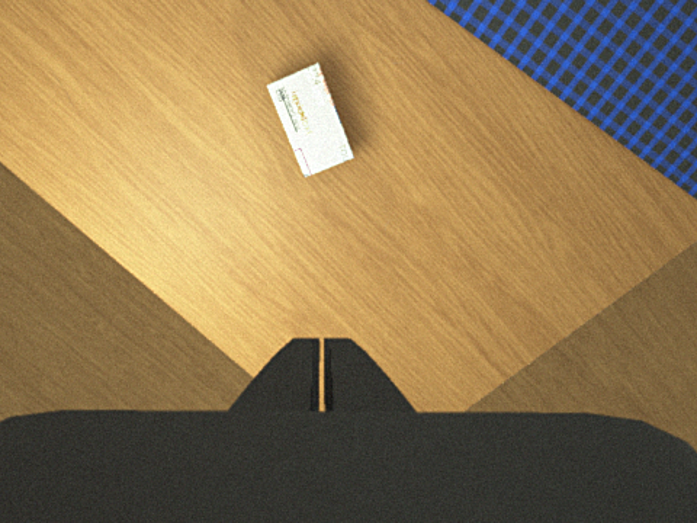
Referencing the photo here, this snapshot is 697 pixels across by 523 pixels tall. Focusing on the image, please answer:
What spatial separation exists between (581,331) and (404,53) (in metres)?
1.264

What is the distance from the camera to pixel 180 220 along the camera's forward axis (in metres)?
0.414

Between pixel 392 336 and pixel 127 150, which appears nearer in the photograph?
pixel 127 150

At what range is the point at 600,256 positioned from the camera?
44.3cm

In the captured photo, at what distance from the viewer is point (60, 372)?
141.0 centimetres

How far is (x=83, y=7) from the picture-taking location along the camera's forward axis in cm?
35.6

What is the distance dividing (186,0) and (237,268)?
0.209 metres

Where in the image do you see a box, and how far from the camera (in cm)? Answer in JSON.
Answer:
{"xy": [311, 119], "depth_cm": 37.1}

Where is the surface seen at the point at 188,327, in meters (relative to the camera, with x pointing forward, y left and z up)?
(1.379, 0.449, -0.185)

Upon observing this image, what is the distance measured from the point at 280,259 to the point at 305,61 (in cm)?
16.0

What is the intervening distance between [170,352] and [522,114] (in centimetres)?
124.7

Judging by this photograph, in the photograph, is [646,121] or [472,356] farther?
[472,356]

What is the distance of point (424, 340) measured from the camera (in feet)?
1.523

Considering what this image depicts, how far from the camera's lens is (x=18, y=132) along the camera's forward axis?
383mm

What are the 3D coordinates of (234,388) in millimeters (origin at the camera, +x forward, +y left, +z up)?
(1454, 334, -372)

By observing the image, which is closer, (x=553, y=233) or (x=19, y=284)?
(x=553, y=233)

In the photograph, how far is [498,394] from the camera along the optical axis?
1498 millimetres

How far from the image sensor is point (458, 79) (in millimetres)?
388
